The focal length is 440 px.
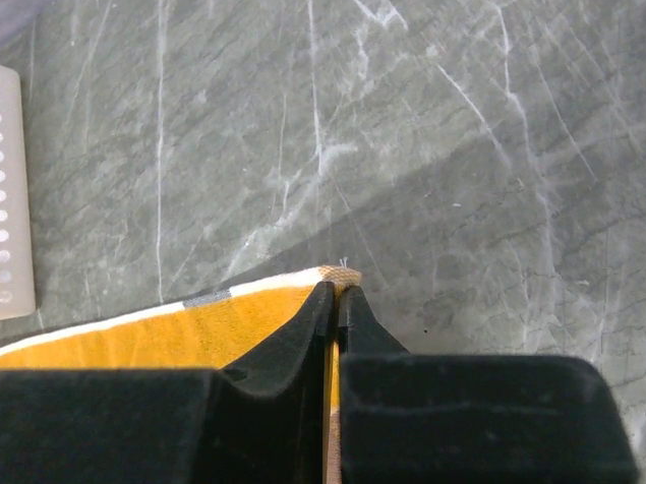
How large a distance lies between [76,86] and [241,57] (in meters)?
0.154

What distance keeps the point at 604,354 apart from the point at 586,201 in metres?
0.058

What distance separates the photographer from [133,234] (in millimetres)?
297

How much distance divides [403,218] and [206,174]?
0.126m

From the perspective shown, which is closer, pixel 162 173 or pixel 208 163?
pixel 208 163

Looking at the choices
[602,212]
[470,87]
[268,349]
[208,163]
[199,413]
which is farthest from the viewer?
[208,163]

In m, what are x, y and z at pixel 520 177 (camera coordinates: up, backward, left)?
(0.026, -0.174, -0.081)

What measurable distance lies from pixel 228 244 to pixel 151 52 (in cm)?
14.0

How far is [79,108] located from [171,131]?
98mm

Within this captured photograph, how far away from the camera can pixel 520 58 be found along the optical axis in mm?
174

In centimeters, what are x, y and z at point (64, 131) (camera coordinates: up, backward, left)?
(8.1, -33.8, 18.9)

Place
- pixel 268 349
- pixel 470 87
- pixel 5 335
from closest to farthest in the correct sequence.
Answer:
pixel 268 349 → pixel 470 87 → pixel 5 335

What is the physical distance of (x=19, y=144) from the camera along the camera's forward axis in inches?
13.94

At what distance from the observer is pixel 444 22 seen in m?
0.191

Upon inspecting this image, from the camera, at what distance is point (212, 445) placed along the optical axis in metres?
0.036

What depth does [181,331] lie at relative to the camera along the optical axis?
9.59 inches

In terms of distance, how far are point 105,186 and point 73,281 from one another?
0.074 metres

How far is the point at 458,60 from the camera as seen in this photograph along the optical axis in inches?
7.39

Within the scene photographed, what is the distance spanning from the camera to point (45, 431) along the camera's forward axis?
33 mm

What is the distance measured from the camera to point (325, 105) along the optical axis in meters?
0.222

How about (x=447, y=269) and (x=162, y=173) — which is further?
(x=162, y=173)

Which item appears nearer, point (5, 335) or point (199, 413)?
point (199, 413)

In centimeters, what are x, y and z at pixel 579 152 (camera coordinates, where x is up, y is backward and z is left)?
(3.5, -16.3, -9.9)
